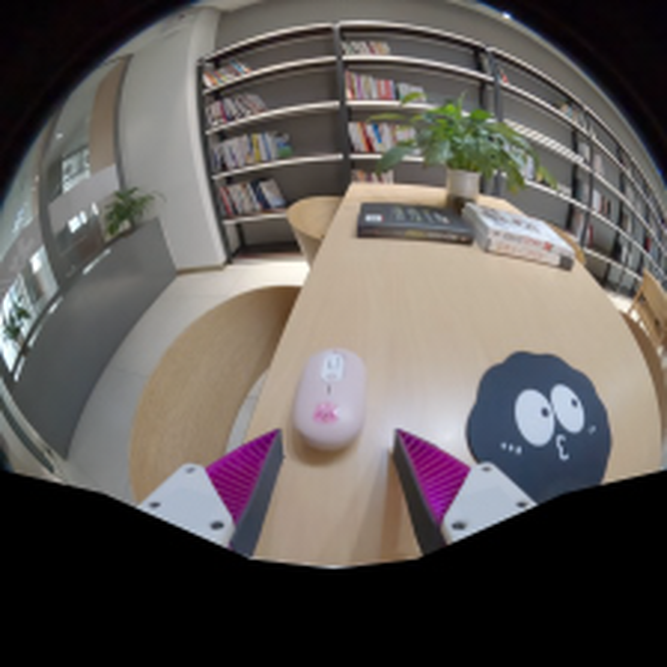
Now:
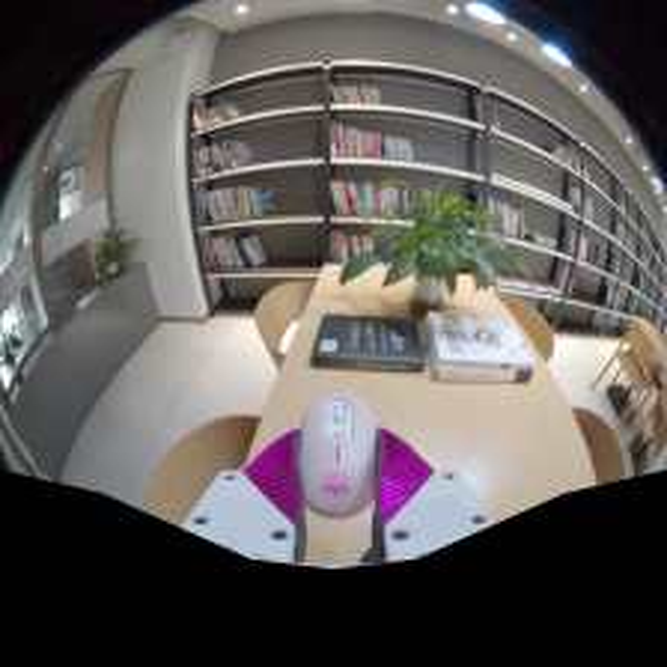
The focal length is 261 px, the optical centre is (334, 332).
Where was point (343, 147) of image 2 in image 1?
[358, 92]
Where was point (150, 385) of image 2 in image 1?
[167, 334]
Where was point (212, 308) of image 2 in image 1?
[230, 255]
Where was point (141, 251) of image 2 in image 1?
[154, 207]
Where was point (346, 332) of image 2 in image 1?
[389, 211]
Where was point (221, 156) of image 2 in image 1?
[234, 107]
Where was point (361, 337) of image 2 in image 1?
[405, 214]
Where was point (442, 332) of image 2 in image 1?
[483, 214]
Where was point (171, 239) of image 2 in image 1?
[185, 189]
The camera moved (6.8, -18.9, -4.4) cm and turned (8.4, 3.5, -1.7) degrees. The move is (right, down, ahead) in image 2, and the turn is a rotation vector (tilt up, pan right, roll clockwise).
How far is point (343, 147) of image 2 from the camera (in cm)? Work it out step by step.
Same point in image 1: (358, 92)
Lens distortion: too large to triangulate
Depth ~ 147.1 cm
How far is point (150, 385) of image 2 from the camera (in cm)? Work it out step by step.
Same point in image 1: (167, 334)
Lens distortion: too large to triangulate
Depth ~ 154.8 cm
